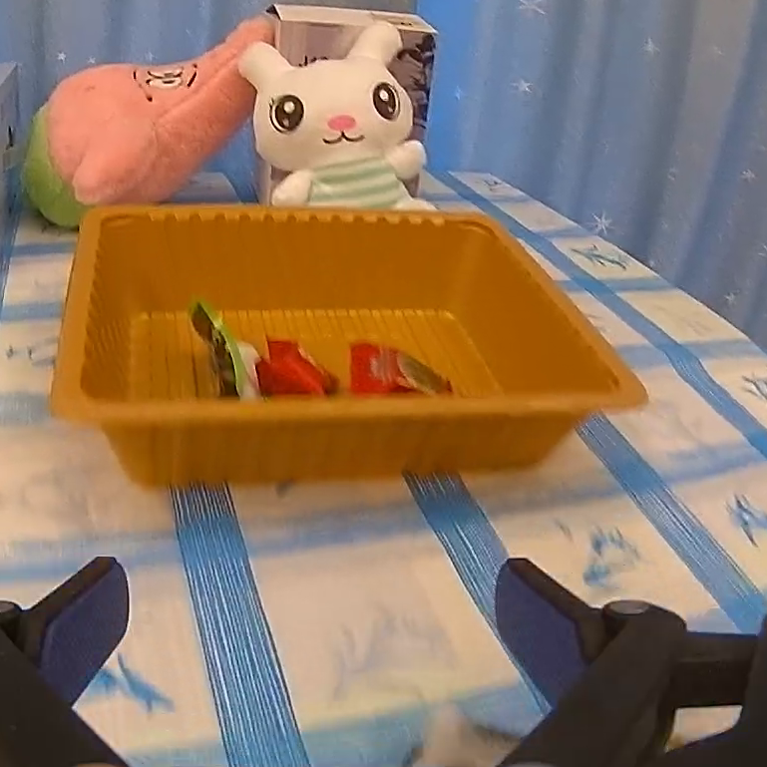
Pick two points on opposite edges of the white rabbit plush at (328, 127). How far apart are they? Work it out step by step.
Actual size ≈ 12.4 cm
Edge pixels: (255, 141), (411, 113)
Size in the image = √((411 − 255)² + (141 − 113)²) = 158 px
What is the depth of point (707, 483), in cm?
38.8
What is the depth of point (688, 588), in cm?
31.8
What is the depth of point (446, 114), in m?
0.865
